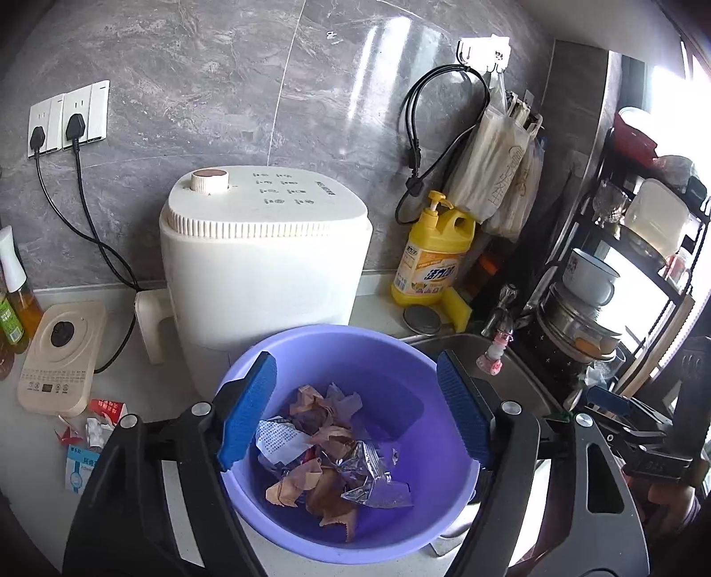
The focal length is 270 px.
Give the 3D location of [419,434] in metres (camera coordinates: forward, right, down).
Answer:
(0.237, 0.064, 0.149)

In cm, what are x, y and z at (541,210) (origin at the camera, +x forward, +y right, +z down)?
(50.8, 42.8, -17.1)

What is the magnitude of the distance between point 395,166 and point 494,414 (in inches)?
17.82

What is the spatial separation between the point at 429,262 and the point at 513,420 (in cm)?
45.9

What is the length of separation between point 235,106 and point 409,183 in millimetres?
306

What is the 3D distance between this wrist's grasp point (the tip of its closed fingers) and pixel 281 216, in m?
0.120

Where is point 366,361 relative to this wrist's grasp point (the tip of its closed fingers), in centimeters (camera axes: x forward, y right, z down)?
(12.7, 1.2, 4.0)

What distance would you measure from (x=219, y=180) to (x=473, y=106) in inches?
19.04

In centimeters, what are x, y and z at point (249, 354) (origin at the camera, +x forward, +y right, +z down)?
(19.4, -8.1, 5.3)

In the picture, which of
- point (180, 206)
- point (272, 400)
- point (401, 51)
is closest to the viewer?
point (180, 206)

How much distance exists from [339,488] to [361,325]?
1.070ft

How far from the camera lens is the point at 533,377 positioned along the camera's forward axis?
466mm

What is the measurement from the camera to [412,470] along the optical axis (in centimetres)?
21.8

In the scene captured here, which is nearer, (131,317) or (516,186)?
(131,317)

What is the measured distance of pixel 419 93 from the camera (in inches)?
14.68

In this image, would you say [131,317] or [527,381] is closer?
[131,317]

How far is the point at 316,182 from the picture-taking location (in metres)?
0.299

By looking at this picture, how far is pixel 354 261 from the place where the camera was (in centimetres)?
24.5

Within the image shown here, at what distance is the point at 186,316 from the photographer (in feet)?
0.676

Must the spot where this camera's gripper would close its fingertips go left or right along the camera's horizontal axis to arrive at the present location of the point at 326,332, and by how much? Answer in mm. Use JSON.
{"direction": "left", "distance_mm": 25}

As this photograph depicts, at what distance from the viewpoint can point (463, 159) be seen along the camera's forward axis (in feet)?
1.461

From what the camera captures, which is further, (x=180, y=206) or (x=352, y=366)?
(x=352, y=366)

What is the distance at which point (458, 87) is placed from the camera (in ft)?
1.261

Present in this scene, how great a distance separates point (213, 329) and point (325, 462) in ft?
0.520

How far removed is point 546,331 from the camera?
0.462 meters

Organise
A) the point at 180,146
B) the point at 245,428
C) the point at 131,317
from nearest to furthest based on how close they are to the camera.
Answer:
1. the point at 245,428
2. the point at 180,146
3. the point at 131,317

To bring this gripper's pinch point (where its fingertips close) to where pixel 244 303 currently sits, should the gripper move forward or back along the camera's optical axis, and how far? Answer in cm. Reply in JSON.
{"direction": "forward", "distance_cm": 7.5}
